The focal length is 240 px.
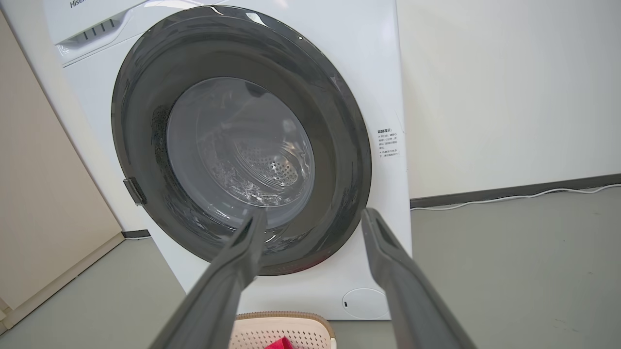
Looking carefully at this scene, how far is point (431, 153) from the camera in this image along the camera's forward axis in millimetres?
732

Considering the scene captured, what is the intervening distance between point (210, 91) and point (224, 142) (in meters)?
0.098

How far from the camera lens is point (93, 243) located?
3.122 ft

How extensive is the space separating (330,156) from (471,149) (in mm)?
579

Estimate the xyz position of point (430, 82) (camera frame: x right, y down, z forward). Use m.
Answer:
(0.332, -0.261, 0.653)

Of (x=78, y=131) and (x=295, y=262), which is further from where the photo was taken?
(x=78, y=131)

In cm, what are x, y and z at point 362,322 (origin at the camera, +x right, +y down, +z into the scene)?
(11.4, 32.7, 52.5)

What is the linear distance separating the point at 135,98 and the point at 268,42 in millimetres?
247

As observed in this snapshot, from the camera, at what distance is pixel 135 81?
35.8 cm

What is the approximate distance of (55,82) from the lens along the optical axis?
78.1cm

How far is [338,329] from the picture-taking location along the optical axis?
0.531 metres

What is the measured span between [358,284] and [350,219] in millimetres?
170

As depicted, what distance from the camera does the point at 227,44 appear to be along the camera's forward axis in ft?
1.029

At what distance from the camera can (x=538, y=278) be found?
1.752 feet

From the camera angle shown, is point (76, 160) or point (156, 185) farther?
point (76, 160)

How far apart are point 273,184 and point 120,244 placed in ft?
3.584

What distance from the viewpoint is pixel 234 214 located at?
0.475m

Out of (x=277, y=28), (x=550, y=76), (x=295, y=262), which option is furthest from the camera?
(x=550, y=76)

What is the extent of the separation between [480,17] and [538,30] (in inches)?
5.84

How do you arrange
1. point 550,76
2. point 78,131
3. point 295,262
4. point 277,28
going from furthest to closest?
point 78,131, point 550,76, point 295,262, point 277,28

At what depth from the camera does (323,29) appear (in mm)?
312

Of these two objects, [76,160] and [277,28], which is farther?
[76,160]

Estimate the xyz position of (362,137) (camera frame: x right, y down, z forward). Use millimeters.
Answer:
(73, -55, 341)
